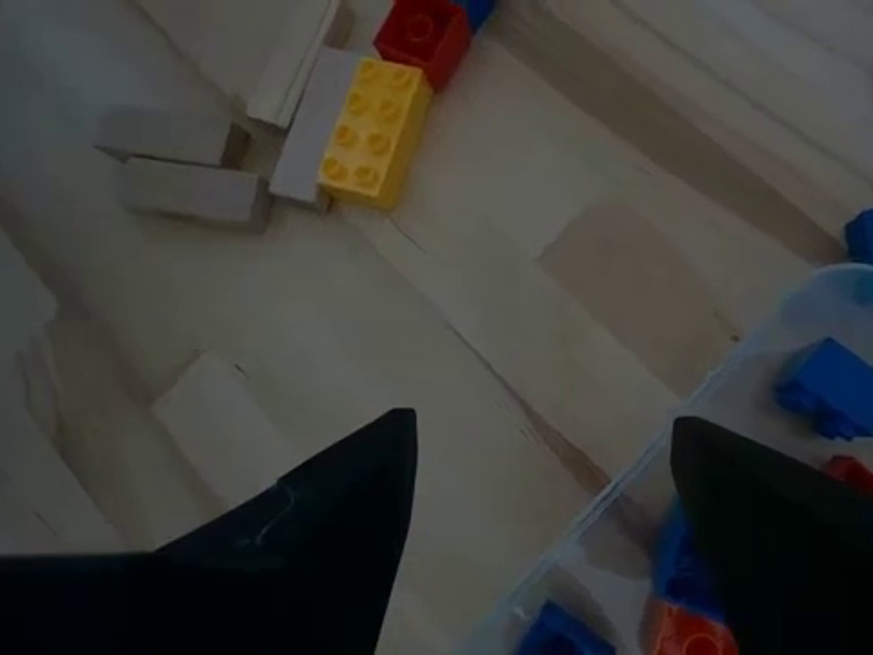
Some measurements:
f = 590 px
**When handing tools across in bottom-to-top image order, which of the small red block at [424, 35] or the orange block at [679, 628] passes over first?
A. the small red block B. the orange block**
B

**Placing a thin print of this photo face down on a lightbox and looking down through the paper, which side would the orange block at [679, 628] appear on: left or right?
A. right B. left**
B

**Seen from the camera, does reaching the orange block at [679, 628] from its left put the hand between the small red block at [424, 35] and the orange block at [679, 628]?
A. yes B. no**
A

